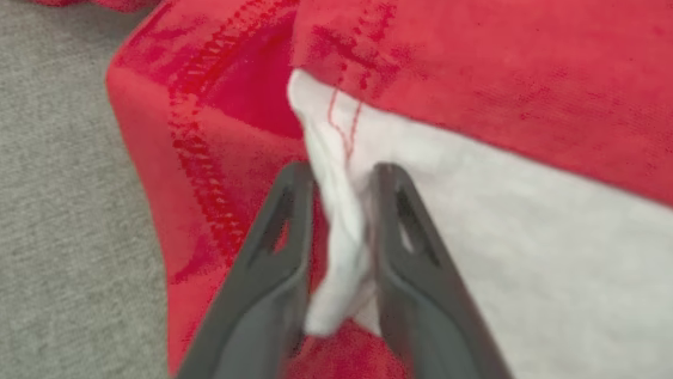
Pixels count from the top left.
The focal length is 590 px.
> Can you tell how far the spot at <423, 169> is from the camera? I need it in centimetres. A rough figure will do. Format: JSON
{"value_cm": 11}
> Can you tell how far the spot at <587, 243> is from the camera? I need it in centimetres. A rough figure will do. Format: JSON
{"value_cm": 10}
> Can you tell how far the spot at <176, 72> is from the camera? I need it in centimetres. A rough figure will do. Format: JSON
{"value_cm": 11}
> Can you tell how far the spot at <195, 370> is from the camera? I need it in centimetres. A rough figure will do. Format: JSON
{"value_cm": 7}
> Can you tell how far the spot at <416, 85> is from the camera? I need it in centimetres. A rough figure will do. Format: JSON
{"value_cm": 11}
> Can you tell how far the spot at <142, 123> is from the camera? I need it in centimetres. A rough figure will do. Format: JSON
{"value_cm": 11}
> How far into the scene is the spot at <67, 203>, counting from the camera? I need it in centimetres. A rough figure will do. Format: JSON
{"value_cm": 12}
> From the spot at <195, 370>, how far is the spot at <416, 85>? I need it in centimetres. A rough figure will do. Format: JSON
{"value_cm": 7}
